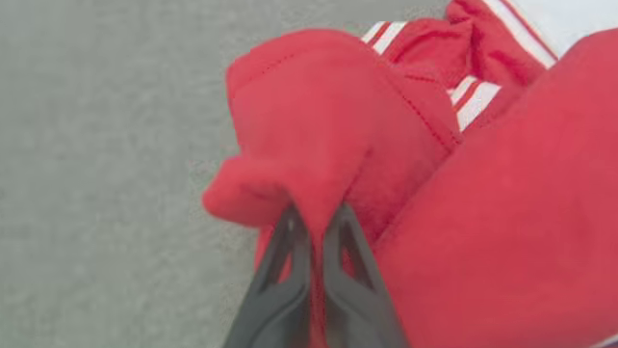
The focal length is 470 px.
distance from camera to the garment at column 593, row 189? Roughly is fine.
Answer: About 11 cm from the camera.
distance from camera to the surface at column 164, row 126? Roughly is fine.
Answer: About 24 cm from the camera.
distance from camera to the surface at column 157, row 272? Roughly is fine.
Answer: About 20 cm from the camera.
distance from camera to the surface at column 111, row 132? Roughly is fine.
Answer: About 24 cm from the camera.
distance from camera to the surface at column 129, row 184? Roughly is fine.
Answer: About 22 cm from the camera.
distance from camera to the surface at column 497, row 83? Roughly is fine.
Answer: About 23 cm from the camera.
